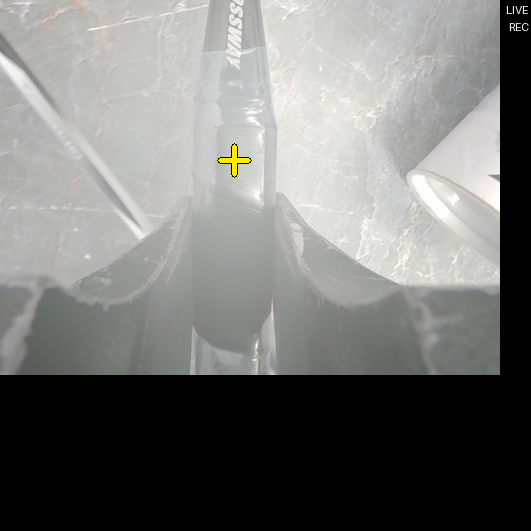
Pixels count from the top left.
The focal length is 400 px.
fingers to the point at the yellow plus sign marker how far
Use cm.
3.8 centimetres
